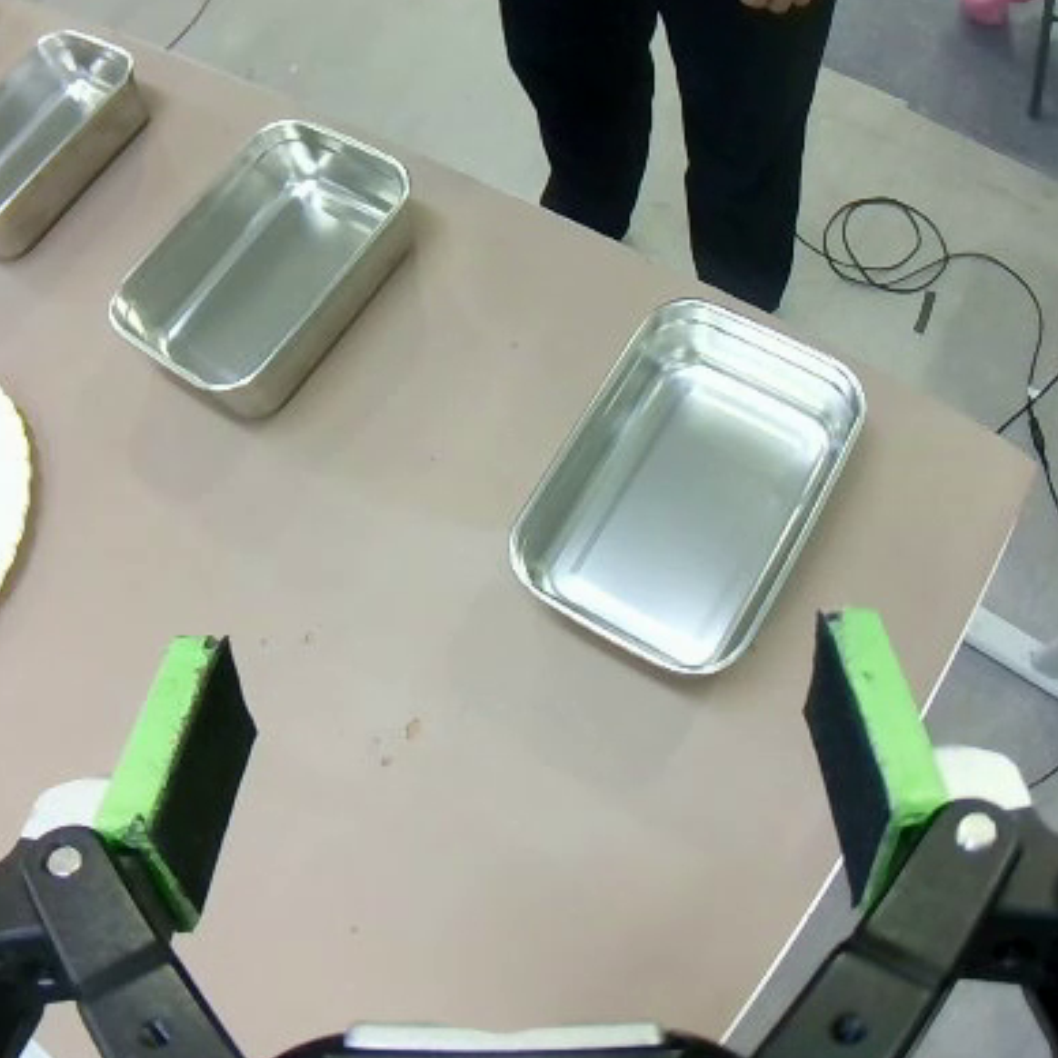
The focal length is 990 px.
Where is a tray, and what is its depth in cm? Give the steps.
Location: (663, 533)
Opposite edges: (578, 426), (803, 542)
Span in the image = √((803 - 578)² + (542 - 426)²) = 253 px
Actual span ≈ 13.3 cm
Distance from the camera = focal length × actual span / span in the image = 990 × 13.3 / 253 = 52.0 cm
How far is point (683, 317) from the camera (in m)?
0.520
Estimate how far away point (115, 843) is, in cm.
10.1
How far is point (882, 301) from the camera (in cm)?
155.8
